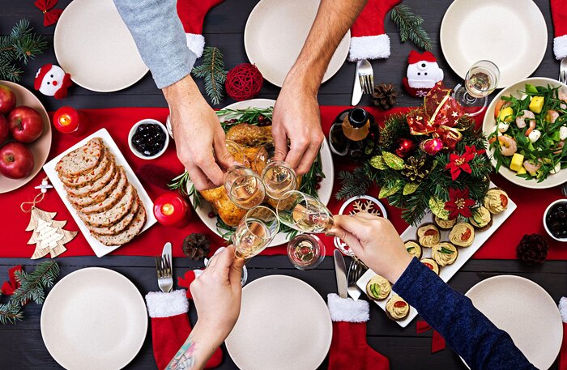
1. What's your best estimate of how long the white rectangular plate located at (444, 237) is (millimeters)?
Roughly 372 millimeters.
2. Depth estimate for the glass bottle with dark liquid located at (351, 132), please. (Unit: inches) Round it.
Roughly 56 inches.
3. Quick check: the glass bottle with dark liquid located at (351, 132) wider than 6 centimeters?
Yep.
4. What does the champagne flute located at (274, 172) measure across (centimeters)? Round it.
Roughly 6 centimeters.
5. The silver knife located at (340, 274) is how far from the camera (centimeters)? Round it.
Roughly 151 centimeters.
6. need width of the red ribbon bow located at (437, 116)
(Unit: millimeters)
Roughly 124 millimeters.
